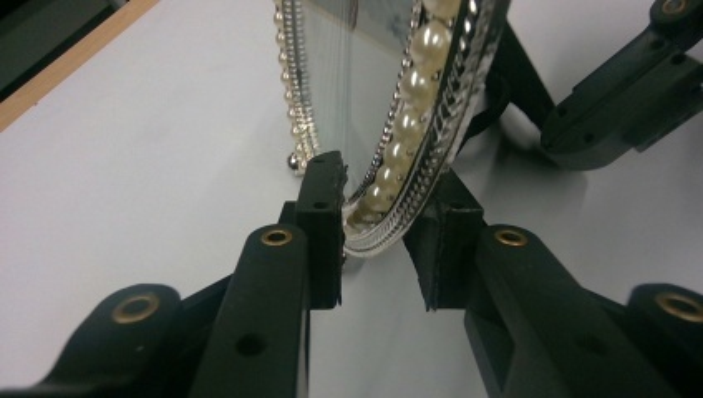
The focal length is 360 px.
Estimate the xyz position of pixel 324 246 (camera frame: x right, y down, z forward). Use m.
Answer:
(-0.006, 0.011, 0.085)

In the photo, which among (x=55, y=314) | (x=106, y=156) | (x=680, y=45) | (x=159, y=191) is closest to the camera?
(x=680, y=45)

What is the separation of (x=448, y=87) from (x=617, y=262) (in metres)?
0.110

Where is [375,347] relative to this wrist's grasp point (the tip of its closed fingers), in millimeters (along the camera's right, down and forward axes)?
(4, 59, 23)

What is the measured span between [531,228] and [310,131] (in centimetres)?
10.1

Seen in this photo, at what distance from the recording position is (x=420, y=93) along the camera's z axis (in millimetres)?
69

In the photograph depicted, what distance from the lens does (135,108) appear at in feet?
0.816

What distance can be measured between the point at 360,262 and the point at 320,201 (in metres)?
0.069

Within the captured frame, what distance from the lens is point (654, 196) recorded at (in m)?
0.139

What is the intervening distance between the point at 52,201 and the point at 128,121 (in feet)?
0.219

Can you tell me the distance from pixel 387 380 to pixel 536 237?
0.077 metres

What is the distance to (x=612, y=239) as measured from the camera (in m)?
0.133

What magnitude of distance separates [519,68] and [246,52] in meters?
0.198

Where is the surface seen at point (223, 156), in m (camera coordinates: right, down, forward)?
(-0.073, -0.024, 0.203)

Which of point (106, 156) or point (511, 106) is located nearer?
point (511, 106)

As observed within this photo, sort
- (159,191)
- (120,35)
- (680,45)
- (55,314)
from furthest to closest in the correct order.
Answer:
(120,35) > (159,191) > (55,314) > (680,45)

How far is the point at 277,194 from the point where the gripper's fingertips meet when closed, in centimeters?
8.3

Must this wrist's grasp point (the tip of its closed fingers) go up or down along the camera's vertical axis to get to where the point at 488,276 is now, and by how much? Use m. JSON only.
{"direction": "down", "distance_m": 0.020}

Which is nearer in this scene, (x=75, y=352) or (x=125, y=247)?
(x=75, y=352)

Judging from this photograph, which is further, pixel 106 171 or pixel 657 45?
pixel 106 171

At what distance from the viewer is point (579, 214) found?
14.1 centimetres

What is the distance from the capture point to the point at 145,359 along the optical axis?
5.1cm

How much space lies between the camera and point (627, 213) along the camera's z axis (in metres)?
0.137

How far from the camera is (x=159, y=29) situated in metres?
0.313

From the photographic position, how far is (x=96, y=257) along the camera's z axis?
0.593 ft

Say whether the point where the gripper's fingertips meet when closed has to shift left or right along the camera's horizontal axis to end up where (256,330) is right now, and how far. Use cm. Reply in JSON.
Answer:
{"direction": "left", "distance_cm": 1.9}

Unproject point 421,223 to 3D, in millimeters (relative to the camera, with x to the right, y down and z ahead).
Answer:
(18, 6, 91)
